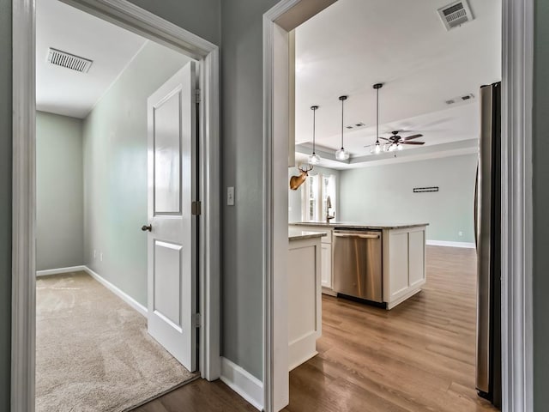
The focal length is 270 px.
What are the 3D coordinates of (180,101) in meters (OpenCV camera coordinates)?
(-0.68, -0.75, 1.94)

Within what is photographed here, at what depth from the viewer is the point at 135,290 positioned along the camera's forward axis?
3004mm

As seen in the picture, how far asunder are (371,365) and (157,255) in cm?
183

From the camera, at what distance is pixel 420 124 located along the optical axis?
591 cm

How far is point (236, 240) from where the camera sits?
5.54 ft

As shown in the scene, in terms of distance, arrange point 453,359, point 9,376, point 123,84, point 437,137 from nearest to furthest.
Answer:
1. point 9,376
2. point 453,359
3. point 123,84
4. point 437,137

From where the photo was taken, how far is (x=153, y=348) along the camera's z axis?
2.15 m

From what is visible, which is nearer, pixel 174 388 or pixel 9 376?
pixel 9 376

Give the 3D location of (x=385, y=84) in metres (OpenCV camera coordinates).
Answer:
(1.56, -1.71, 3.79)

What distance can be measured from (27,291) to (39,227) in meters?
4.44

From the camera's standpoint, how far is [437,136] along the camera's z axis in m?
6.95

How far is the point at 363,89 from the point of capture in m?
3.98

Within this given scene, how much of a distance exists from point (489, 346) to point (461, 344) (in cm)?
82

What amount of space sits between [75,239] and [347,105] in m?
5.34

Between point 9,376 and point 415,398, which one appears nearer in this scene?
point 9,376

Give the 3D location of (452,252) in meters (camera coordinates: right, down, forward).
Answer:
(4.56, 1.20, 6.90)

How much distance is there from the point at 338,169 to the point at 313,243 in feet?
29.4

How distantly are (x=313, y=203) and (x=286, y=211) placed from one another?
314 inches

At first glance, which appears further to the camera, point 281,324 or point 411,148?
point 411,148

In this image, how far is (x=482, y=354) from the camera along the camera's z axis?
158 cm

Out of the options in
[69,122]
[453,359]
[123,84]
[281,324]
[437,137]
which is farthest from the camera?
[437,137]

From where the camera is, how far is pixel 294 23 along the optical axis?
149cm

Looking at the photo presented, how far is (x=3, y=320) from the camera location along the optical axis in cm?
102
